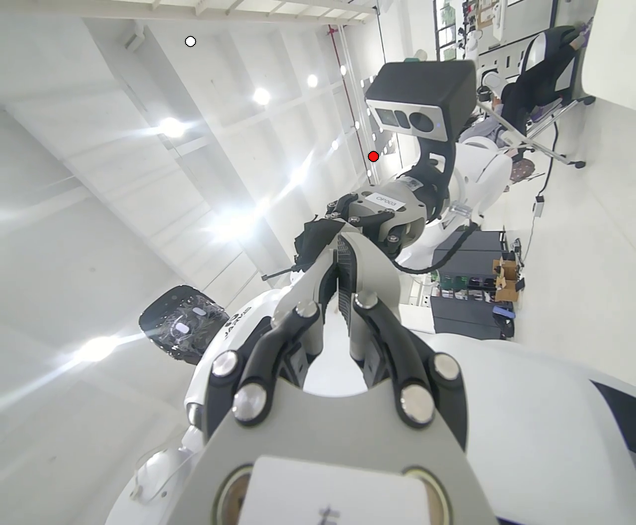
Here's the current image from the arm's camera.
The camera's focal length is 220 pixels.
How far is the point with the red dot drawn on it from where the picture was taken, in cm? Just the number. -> 676
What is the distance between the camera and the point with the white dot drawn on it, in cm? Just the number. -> 341
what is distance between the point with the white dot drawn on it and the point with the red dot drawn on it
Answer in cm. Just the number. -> 479
